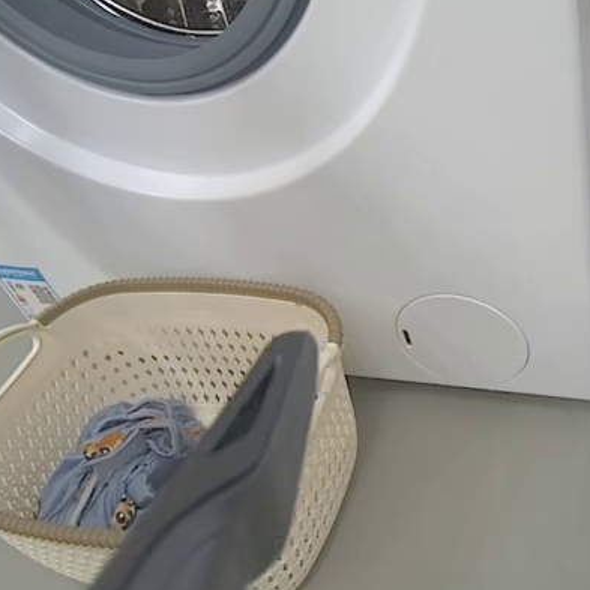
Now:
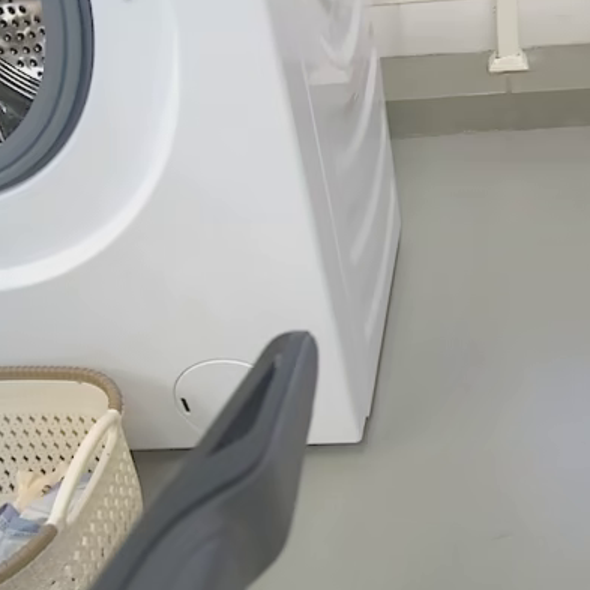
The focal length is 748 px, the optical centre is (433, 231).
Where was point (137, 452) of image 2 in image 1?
[356, 382]
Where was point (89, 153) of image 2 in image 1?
[320, 45]
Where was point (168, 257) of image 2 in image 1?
[406, 172]
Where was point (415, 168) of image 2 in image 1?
out of view
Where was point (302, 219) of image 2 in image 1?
[575, 136]
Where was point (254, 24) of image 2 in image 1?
out of view
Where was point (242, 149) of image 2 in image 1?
[507, 41]
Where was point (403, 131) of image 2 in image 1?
out of view
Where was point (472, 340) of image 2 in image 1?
out of view
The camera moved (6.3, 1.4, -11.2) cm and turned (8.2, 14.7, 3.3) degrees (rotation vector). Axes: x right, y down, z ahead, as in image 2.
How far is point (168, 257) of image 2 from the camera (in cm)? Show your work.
Match in image 1: (406, 172)
Lens distortion: small
Corrected for the turn = (406, 172) rotated by (-8.2, -14.7, -3.3) degrees = (207, 287)
Shift in x = 207 - 168 = 39 px
Pixels from centre = 207 - 433 = -226 px
Depth = (focal length * move right - pixels from centre * move ahead) / shift = (748 * 6.3 - (-226) * (-11.2)) / 39 = (4712.4 - 2531.2) / 39 = 2181.2 / 39 = 55.9 cm
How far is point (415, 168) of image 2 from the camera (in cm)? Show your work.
Match in image 1: out of view, so can't triangulate
Estimated depth: about 117.2 cm
